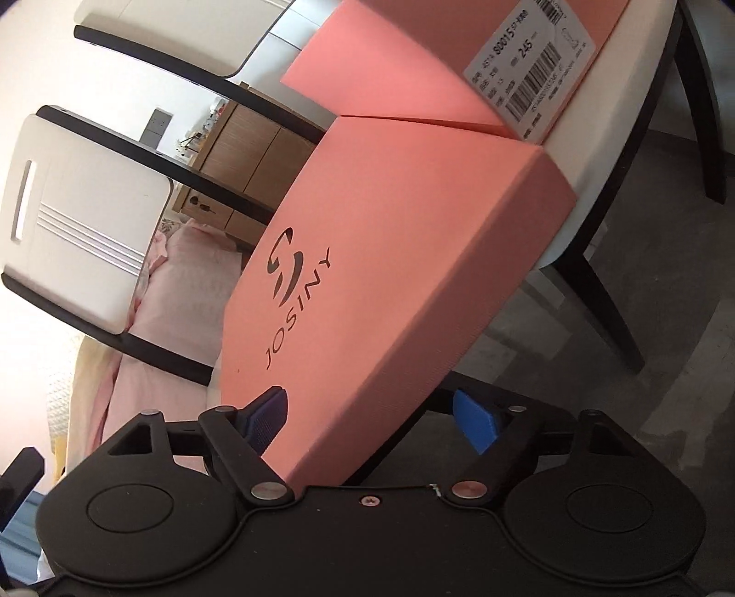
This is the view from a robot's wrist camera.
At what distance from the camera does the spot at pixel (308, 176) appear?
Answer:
approximately 34.3 cm
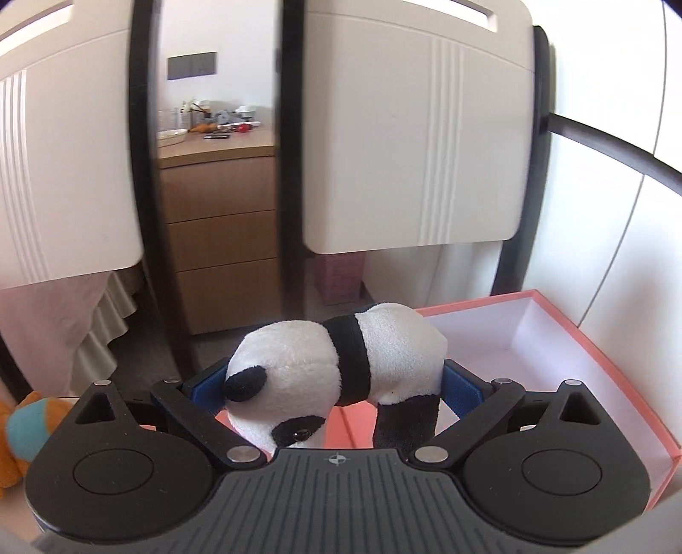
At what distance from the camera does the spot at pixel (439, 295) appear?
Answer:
approximately 67.1 cm
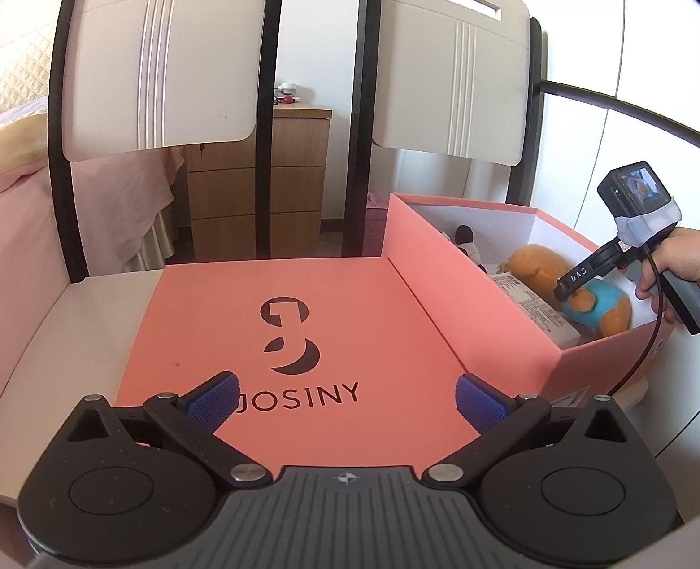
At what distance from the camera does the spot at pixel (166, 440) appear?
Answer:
approximately 7.2 cm
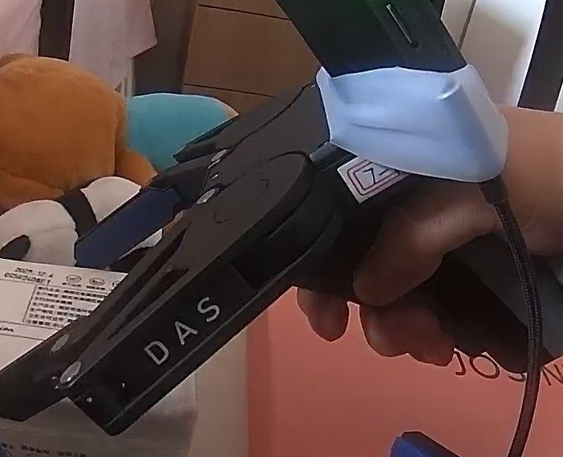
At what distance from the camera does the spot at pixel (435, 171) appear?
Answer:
approximately 15.9 cm
